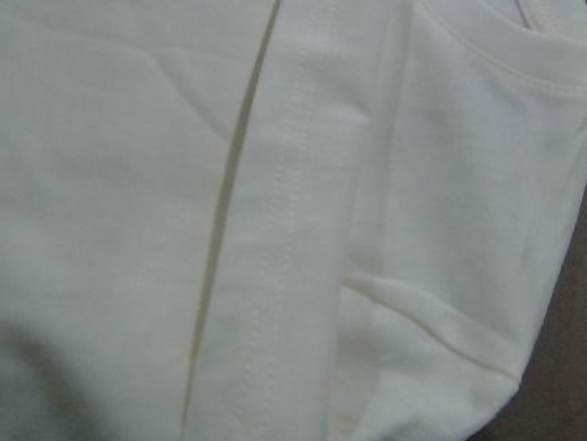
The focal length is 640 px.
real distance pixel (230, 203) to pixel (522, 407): 10.9 centimetres
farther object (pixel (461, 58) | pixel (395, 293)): pixel (461, 58)
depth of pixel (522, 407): 19.6 centimetres
